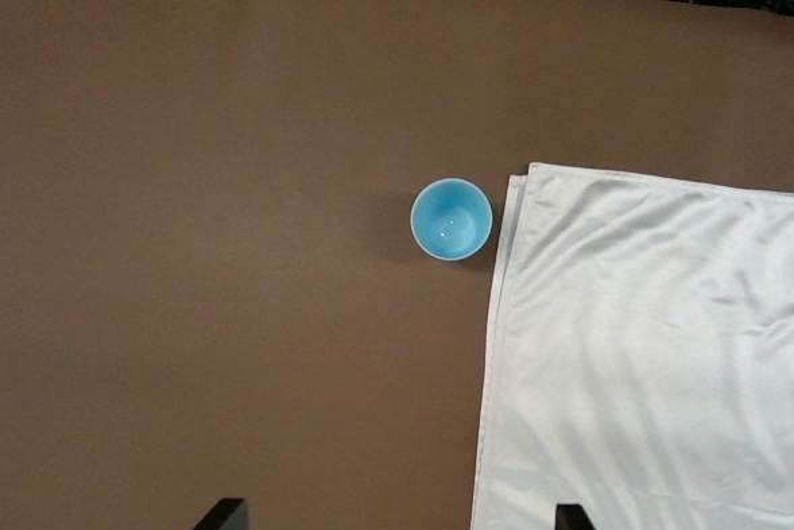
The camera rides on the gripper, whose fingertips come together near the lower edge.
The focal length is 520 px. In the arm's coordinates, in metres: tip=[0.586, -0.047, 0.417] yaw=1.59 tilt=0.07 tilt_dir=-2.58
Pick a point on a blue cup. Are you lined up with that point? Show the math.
Blue cup: at (450, 215)
Going straight down, the gripper lands at: (440, 373)
Offset right in the picture ≈ 0.015 m
Offset up in the picture ≈ 0.174 m
Picture right, in the arm's axes = (cos(yaw), sin(yaw)) = (cos(1.59), sin(1.59)) = (-0.019, 1.000)
Picture up, in the arm's axes = (-sin(yaw), cos(yaw)) = (-1.000, -0.019)
Move = offset right × picture right + offset up × picture up = 0.015 × (-0.019, 1.000) + 0.174 × (-1.000, -0.019) = (-0.174, 0.012) m
Goal = tip + move = (0.586, -0.047) + (-0.174, 0.012) = (0.412, -0.035) m
Length of the move = √((-0.174)² + 0.012²) = 0.174 m
Lined up (within 0.02 m)? 0.174 ≥ 0.02, so no
